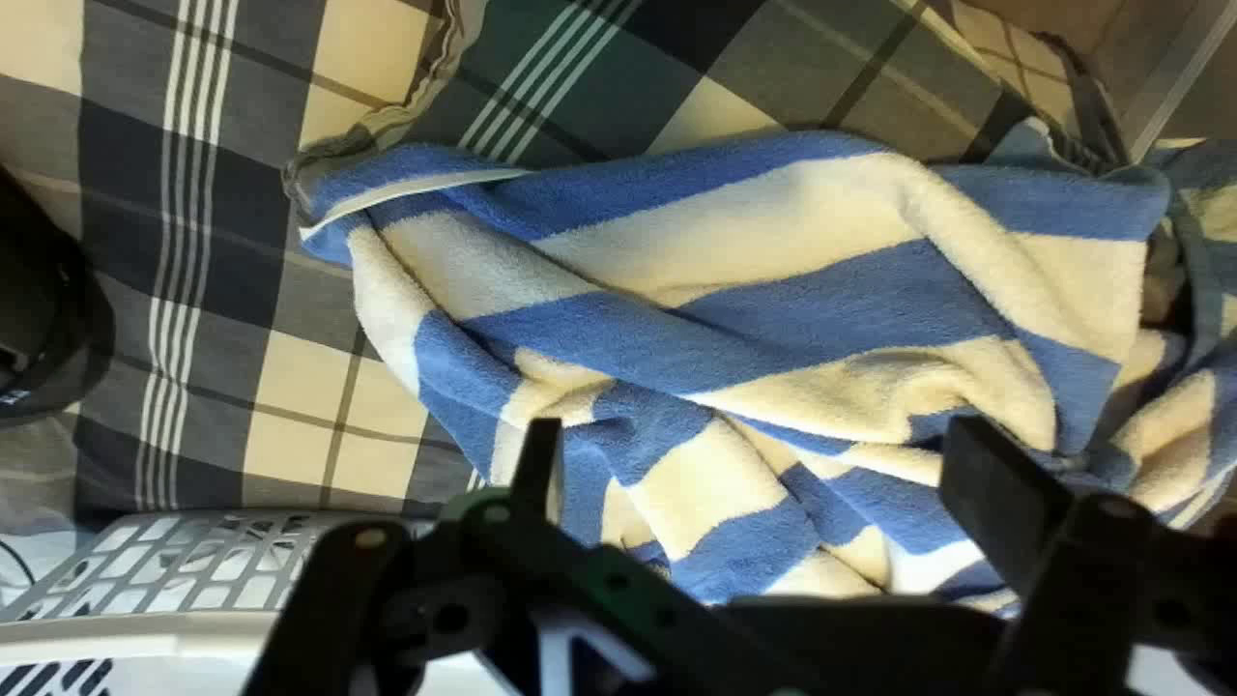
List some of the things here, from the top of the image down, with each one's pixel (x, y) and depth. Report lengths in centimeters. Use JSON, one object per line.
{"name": "black plastic object", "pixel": [56, 323], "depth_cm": 59.5}
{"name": "blue white striped towel", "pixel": [756, 357], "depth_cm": 40.8}
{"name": "white plastic laundry basket", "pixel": [186, 603], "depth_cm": 59.4}

